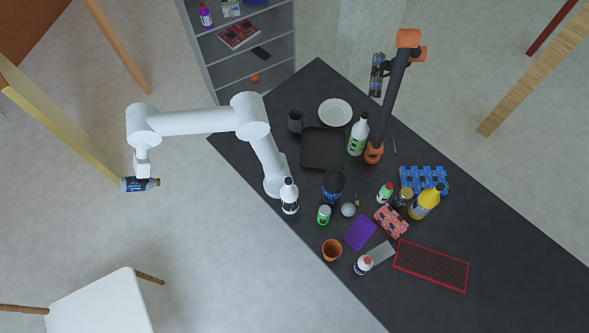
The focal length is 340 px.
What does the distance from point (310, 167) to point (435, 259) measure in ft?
2.194

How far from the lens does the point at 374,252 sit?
4.650ft

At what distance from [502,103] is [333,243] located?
1.560 meters

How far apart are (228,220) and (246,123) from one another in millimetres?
1330

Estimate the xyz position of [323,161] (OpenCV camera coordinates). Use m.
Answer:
(0.140, -0.025, 1.660)

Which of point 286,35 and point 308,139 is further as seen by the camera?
point 286,35

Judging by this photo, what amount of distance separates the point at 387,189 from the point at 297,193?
0.385 meters

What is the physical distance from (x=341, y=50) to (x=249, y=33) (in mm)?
655

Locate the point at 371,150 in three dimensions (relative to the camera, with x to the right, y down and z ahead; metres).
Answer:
(0.354, -0.075, 1.560)

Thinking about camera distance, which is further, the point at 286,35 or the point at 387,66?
the point at 286,35

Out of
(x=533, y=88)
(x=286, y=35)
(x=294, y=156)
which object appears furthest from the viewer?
(x=286, y=35)

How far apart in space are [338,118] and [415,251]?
742 mm

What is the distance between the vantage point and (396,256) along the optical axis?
4.741 feet

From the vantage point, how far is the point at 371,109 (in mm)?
1794

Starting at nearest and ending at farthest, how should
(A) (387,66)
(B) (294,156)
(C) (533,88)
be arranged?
(A) (387,66), (B) (294,156), (C) (533,88)

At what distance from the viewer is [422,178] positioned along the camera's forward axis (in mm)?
1579

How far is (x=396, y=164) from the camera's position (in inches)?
65.01

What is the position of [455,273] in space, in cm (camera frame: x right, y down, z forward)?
(66.5, 44.2, 140.8)

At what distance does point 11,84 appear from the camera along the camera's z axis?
141.9 centimetres

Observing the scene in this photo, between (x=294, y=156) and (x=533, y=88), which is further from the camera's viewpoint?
(x=533, y=88)

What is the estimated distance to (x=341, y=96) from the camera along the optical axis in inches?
72.22

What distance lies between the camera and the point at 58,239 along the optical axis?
2175 mm

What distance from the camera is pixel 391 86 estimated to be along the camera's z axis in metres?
1.256
